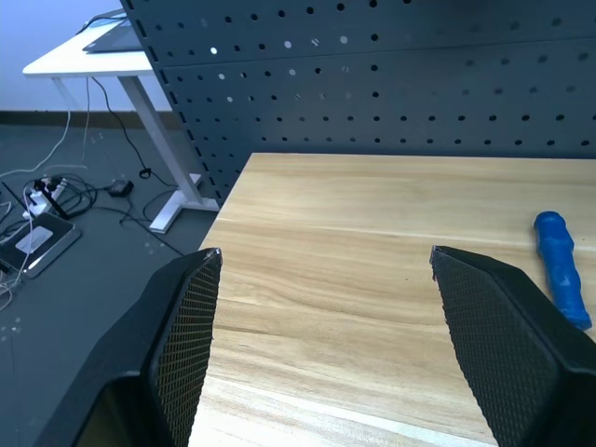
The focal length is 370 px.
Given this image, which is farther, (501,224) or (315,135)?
(315,135)

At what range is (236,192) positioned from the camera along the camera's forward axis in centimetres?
38.8

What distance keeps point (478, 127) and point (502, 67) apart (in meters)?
0.06

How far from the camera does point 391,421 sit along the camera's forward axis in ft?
0.69

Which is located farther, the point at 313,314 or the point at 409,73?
the point at 409,73

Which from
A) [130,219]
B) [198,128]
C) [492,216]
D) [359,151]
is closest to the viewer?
[492,216]

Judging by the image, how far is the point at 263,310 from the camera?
0.926 ft

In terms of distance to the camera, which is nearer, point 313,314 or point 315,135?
point 313,314

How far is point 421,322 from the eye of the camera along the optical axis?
24.7 centimetres

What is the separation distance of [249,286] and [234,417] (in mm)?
100

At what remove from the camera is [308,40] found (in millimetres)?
317

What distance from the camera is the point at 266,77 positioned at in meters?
0.36

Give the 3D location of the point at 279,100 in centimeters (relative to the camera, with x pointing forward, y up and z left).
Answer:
(37.2, 12.7, 1.8)

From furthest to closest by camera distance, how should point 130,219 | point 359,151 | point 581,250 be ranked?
point 130,219 → point 359,151 → point 581,250

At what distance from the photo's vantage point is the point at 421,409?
21.2cm

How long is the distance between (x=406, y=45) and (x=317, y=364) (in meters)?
0.25

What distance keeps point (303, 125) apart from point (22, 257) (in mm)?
1778

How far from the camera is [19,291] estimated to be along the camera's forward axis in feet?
5.11

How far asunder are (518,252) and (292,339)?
17.7 centimetres

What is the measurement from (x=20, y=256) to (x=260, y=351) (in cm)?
185.5

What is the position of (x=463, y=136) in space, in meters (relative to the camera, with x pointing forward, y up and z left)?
(0.337, 0.082, -0.152)

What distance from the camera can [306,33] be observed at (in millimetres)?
313

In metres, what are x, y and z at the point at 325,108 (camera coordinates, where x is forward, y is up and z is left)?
(0.362, 0.115, -0.027)
